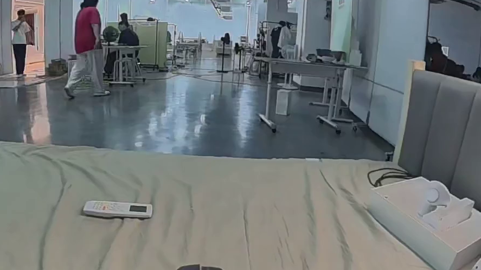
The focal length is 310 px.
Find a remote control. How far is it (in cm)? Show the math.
Location: (95, 208)
Endpoints: (83, 208), (152, 210)
Size in pixels = sqrt((152 - 83)^2 + (210 - 208)^2) = 69 px
Real size ≈ 16.0 cm
Distance from the camera = focal length * real size / size in pixels = 310 * 16.0 / 69 = 71.9 cm
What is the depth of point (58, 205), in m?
0.685
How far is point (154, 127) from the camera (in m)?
3.209
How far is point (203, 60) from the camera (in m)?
6.700
